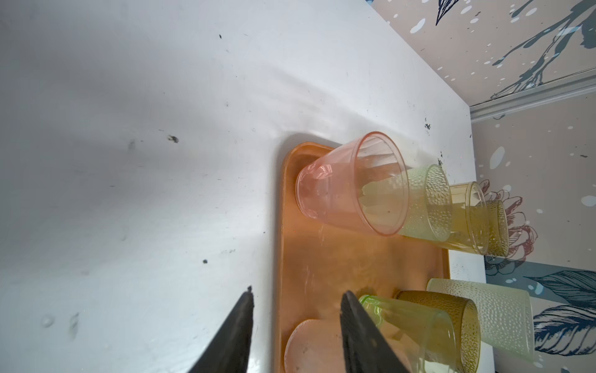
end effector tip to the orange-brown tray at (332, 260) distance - 142 millimeters
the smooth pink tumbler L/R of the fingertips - right
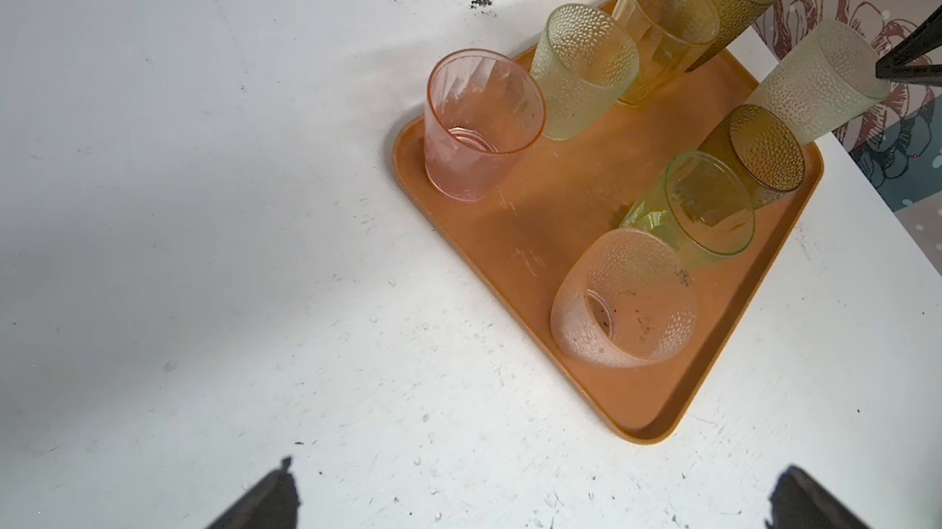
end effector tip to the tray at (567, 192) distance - 300 millimeters
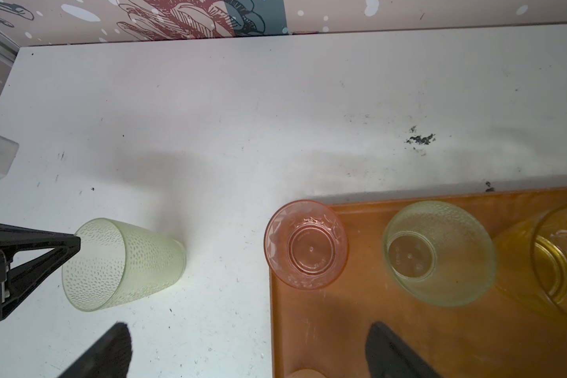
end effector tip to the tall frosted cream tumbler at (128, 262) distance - 185 millimeters
